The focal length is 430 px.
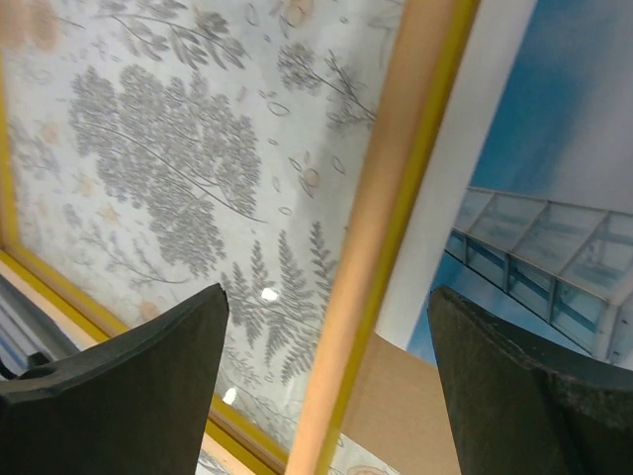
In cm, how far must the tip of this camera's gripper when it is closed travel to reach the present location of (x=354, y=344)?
3.7

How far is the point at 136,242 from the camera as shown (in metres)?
0.26

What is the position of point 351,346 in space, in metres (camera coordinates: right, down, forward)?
(0.014, 0.045, 0.175)

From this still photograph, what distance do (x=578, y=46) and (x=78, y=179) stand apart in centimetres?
28.2

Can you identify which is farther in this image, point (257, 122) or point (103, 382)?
point (257, 122)

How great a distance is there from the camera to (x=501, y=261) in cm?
14.0

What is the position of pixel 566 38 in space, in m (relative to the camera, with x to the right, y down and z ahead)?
(0.069, -0.055, 0.116)

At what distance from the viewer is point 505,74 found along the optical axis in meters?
0.13

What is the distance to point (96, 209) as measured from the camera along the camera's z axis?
0.917ft

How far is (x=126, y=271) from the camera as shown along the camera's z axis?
0.28 metres

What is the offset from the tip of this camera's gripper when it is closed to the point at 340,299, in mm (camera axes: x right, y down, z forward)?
(6, 5, 22)

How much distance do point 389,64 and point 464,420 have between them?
11.4 centimetres

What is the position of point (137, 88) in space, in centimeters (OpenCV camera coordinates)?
(-9.3, -7.8, 22.6)

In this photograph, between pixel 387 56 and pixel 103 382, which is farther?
pixel 387 56

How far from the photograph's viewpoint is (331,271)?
185mm

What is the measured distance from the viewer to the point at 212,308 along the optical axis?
0.13 metres

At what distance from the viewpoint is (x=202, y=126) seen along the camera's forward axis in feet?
0.68

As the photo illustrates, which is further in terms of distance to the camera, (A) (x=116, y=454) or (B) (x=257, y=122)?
(B) (x=257, y=122)

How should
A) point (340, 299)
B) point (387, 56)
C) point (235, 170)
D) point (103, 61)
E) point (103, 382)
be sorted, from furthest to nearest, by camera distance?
point (103, 61) > point (235, 170) > point (340, 299) > point (387, 56) > point (103, 382)

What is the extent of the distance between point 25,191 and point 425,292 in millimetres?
319

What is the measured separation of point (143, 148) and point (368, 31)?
144 mm

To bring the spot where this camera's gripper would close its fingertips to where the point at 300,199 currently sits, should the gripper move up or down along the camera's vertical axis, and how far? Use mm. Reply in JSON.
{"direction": "up", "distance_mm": 36}

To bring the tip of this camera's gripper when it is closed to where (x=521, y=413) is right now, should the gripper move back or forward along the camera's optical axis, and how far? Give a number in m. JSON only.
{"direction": "back", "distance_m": 0.073}

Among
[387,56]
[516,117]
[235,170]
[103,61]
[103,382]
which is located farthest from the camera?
[103,61]

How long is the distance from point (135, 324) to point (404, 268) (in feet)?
0.67

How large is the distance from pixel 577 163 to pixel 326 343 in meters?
0.11

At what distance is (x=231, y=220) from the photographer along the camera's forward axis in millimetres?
212
